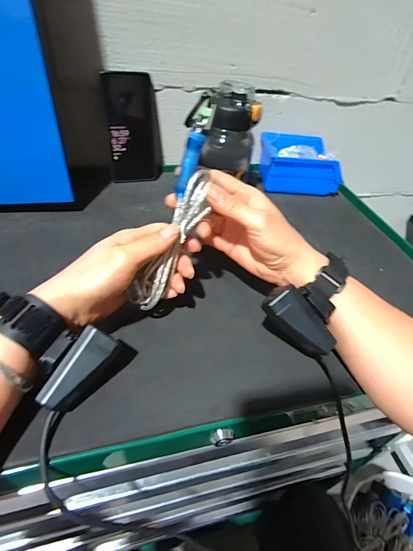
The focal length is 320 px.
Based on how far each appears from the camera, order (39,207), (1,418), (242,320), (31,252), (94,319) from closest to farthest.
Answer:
(1,418) < (94,319) < (242,320) < (31,252) < (39,207)

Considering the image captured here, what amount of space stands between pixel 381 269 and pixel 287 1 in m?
0.423

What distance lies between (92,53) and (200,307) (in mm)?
393

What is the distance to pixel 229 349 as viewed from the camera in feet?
1.146

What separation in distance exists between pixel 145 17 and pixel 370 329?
0.499m

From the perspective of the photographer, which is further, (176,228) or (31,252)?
(31,252)

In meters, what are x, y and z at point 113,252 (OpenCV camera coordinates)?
(-0.079, -0.020, 0.270)

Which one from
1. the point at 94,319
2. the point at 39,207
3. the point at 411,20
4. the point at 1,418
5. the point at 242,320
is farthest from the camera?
the point at 411,20

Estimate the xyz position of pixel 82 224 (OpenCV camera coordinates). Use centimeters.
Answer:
(-18.0, -7.3, 46.2)

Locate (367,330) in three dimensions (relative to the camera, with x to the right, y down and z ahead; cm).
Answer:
(15.0, 5.1, 29.8)

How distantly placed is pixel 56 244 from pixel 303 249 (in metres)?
0.317

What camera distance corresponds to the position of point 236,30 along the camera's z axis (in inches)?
19.22

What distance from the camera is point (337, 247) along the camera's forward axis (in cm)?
48.6

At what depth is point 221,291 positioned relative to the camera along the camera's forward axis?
39.1 centimetres

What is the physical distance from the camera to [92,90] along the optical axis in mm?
471

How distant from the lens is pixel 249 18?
48.2 centimetres

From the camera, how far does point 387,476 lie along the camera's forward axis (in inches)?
31.18

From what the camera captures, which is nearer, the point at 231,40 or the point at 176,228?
the point at 176,228

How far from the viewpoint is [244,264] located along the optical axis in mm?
354

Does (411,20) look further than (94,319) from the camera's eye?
Yes

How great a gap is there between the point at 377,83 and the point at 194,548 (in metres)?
1.201

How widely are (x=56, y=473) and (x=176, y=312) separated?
0.179m

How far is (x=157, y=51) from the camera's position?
1.568 feet
